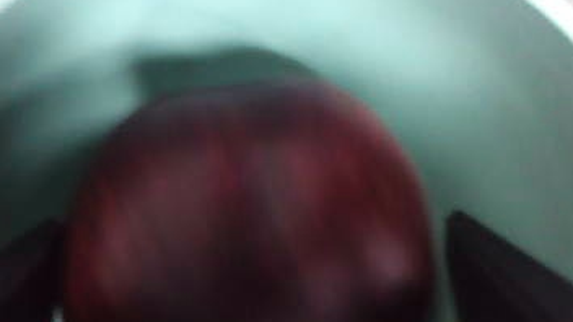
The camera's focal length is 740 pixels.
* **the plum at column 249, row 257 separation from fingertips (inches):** 1.3
